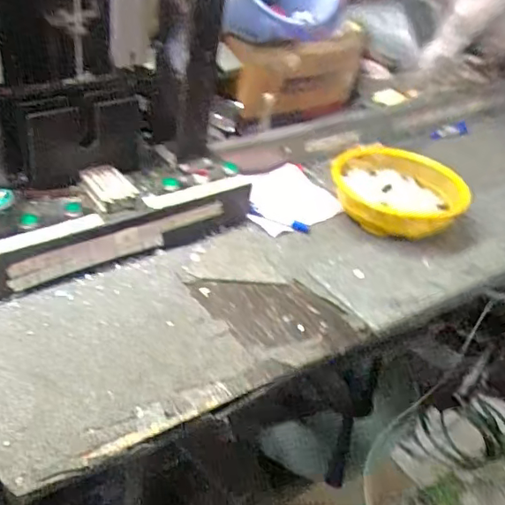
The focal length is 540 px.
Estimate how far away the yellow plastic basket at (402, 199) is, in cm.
100.2
